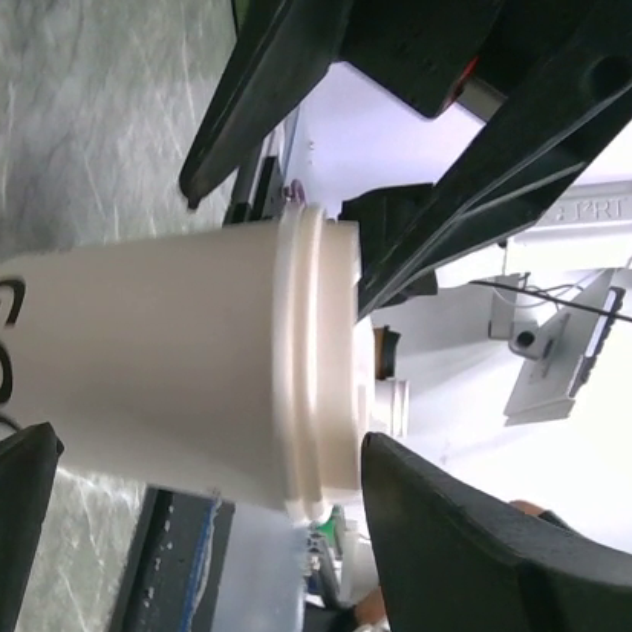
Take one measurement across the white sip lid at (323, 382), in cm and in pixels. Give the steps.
Physical span ≈ 7.5 cm
Edge pixels: (323, 215), (323, 519)
Span in the image = 519 − 215 = 304 px
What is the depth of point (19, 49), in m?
0.211
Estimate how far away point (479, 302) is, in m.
1.022
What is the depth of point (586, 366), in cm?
68.7
